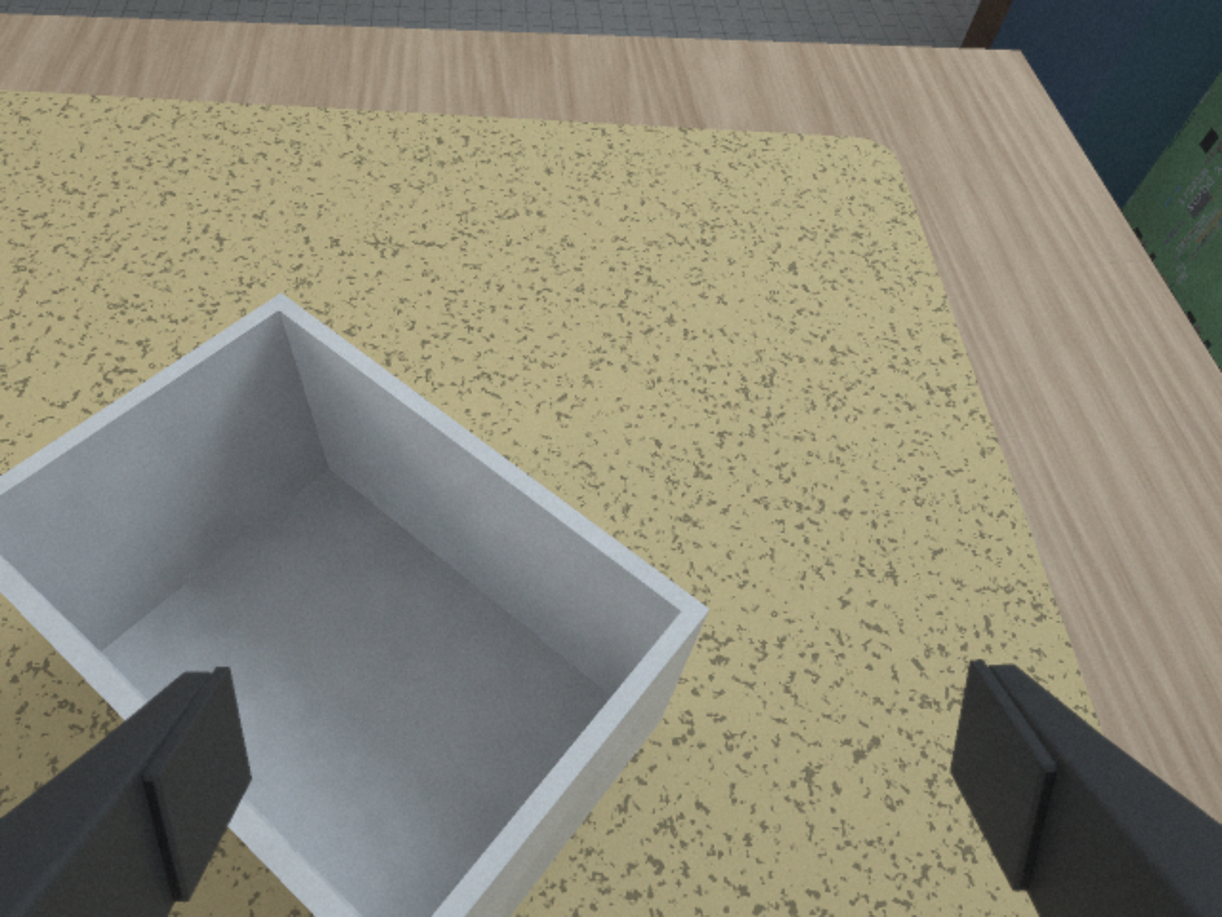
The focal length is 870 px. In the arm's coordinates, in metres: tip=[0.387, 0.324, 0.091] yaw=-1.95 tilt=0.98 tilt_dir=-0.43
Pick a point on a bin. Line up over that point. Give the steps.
Bin: pixel (350, 614)
Spot straight below the gripper: (555, 896)
Error right in the image ≈ -0.062 m
Error up in the image ≈ 0.075 m
Image right, in the arm's axes = (cos(yaw), sin(yaw)) = (cos(-1.95), sin(-1.95)) = (-0.370, -0.929)
Image up, in the arm's axes = (-sin(yaw), cos(yaw)) = (0.929, -0.370)
Move = error right × image right + error up × image up = -0.062 × (-0.370, -0.929) + 0.075 × (0.929, -0.370) = (0.093, 0.030) m
Target = tip + move = (0.387, 0.324) + (0.093, 0.030) = (0.480, 0.354) m
Distance to move = √(0.093² + 0.030²) = 0.098 m
Lined up before the move (within 0.02 m)? 0.098 ≥ 0.02, so no
